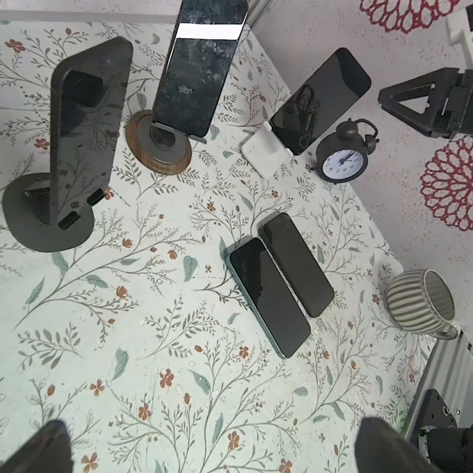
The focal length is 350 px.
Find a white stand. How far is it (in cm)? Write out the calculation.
Position in the image: (265, 151)
Opposite edges: (252, 135), (280, 167)
Size in pixels = sqrt((280 - 252)**2 + (167 - 135)**2) = 43 px
Physical size ~ 6.9 cm
Depth = focal length * physical size / size in pixels = 350 * 6.9 / 43 = 56.2 cm
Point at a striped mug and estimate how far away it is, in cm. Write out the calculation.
Position in the image: (421, 303)
Opposite edges: (387, 306), (453, 301)
Size in pixels = sqrt((453 - 387)**2 + (306 - 301)**2) = 66 px
Physical size ~ 11.1 cm
Depth = focal length * physical size / size in pixels = 350 * 11.1 / 66 = 58.9 cm
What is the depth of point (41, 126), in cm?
38.8
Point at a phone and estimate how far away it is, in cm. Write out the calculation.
Position in the image: (278, 314)
Opposite edges: (239, 246), (298, 347)
Size in pixels = sqrt((298 - 239)**2 + (347 - 246)**2) = 117 px
Physical size ~ 14.7 cm
Depth = focal length * physical size / size in pixels = 350 * 14.7 / 117 = 44.0 cm
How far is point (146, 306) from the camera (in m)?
0.372
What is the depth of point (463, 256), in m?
0.687
